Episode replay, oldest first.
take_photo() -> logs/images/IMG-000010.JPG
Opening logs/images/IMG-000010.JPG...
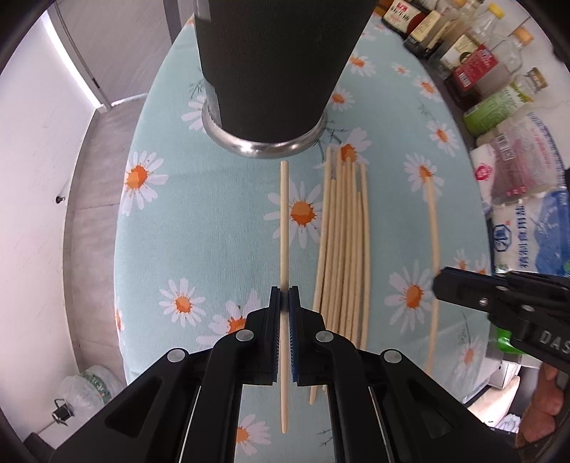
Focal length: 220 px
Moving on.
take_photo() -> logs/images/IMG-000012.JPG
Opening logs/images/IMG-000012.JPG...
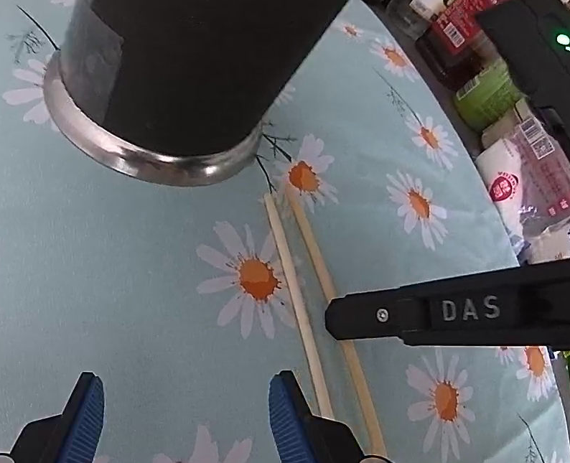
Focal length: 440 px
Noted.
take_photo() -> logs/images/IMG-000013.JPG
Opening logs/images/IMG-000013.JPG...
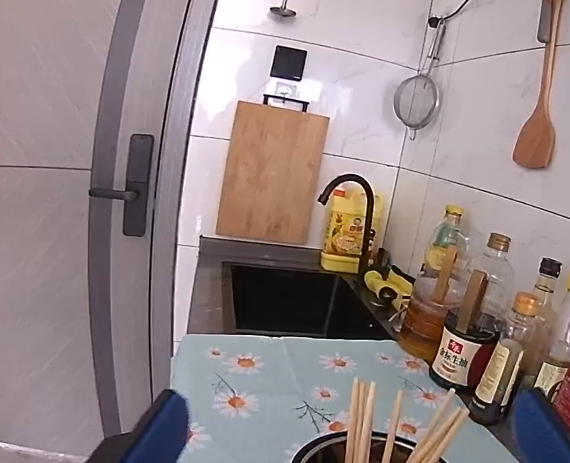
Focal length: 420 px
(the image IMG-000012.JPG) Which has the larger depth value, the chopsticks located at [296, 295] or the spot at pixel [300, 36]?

The chopsticks located at [296, 295]

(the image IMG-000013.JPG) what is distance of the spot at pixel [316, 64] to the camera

109.4 cm

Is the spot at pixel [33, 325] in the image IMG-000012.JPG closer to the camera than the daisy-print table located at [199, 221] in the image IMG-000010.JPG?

Yes

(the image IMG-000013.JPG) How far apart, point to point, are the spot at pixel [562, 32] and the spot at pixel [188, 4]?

91.3 cm

